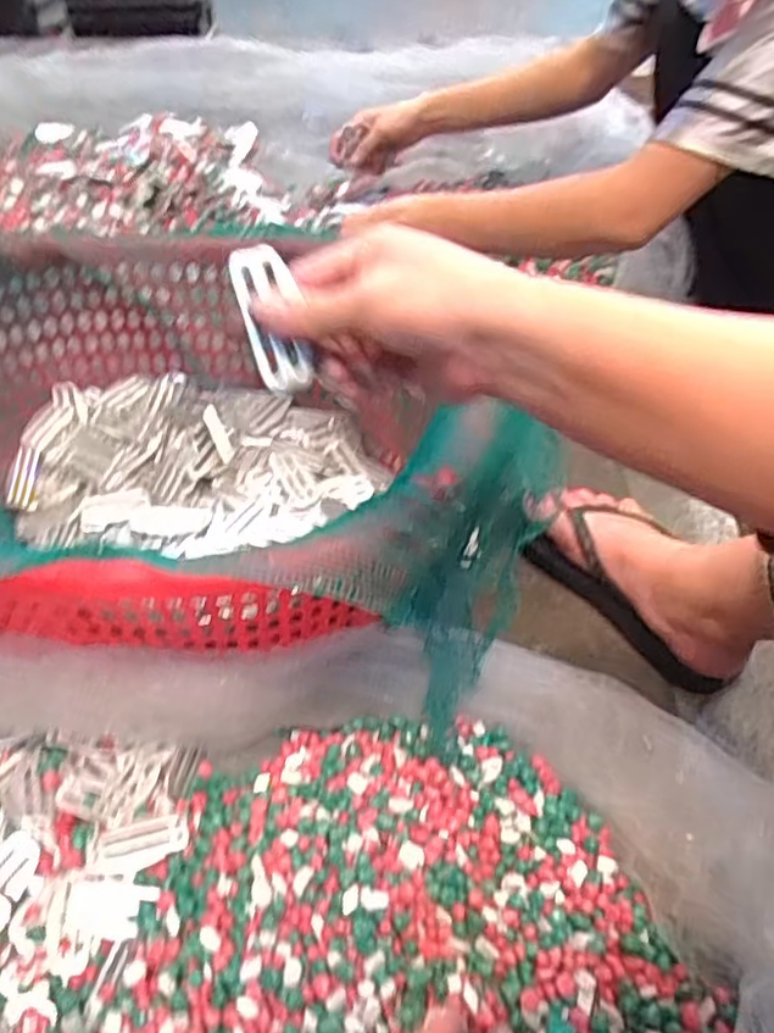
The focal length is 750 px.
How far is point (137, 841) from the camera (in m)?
0.492
